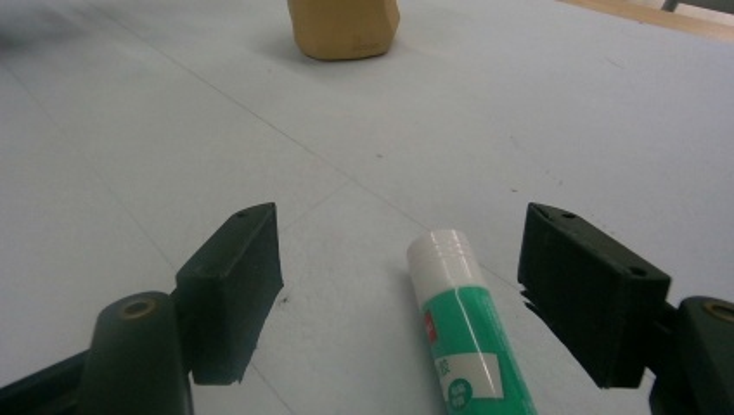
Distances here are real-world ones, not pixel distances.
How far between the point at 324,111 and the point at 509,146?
116 millimetres

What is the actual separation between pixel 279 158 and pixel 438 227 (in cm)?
9.8

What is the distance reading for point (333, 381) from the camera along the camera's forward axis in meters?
0.134

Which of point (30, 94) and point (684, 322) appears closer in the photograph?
point (684, 322)

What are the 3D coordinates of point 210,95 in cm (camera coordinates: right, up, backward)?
(-10.7, 7.7, -25.8)

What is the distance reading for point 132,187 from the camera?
7.92 inches

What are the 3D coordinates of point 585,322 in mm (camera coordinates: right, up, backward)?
(45, -23, -76)

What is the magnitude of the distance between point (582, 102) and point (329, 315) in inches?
8.36

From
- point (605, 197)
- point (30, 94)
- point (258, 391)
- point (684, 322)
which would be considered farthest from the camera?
point (30, 94)

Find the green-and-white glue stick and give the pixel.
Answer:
(463, 334)

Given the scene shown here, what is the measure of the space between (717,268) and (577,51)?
0.195 metres

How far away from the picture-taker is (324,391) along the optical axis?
0.434ft

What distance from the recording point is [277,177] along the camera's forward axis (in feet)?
0.667

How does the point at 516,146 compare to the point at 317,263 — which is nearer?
the point at 317,263

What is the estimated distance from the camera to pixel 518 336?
5.65 inches

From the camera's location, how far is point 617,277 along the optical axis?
67mm

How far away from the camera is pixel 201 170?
208mm

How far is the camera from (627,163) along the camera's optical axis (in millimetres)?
205
